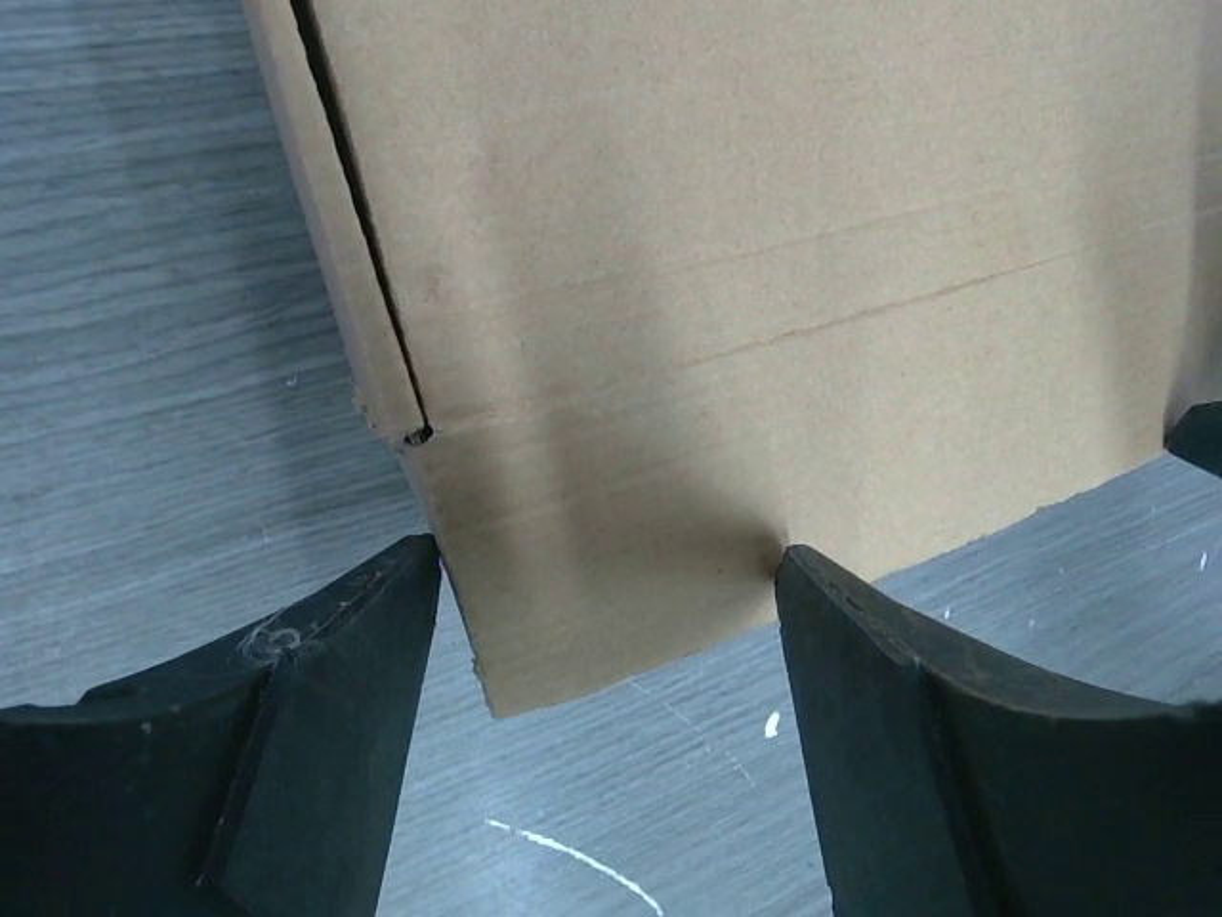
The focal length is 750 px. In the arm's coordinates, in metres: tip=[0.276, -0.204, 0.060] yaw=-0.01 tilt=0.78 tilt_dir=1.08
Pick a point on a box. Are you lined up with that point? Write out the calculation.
Box: at (711, 285)
Going straight down, the gripper lands at: (600, 547)
Offset right in the image ≈ 0.012 m
Offset up in the image ≈ 0.051 m
Image right, in the arm's axes = (cos(yaw), sin(yaw)) = (cos(-0.01), sin(-0.01)) = (1.000, -0.010)
Image up, in the arm's axes = (-sin(yaw), cos(yaw)) = (0.010, 1.000)
Move = offset right × image right + offset up × image up = 0.012 × (1.000, -0.010) + 0.051 × (0.010, 1.000) = (0.013, 0.051) m
Target = tip + move = (0.276, -0.204) + (0.013, 0.051) = (0.289, -0.153) m
Length of the move = √(0.013² + 0.051²) = 0.053 m
Lined up (within 0.02 m)? 0.053 ≥ 0.02, so no
